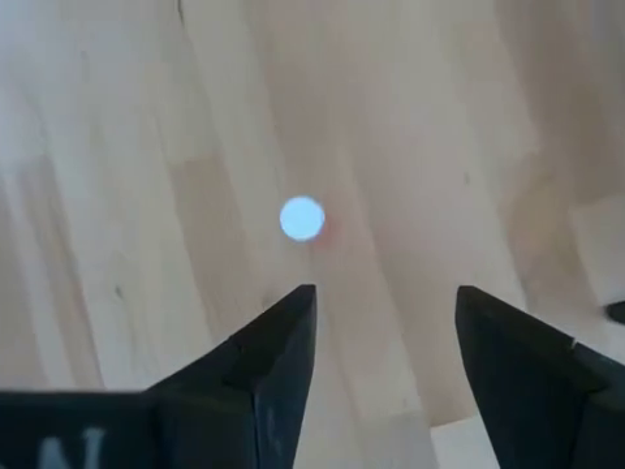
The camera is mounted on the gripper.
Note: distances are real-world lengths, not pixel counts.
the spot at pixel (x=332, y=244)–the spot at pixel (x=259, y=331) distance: 238mm.
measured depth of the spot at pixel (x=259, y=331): 78mm.
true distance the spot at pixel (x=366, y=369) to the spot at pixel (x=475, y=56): 246mm.
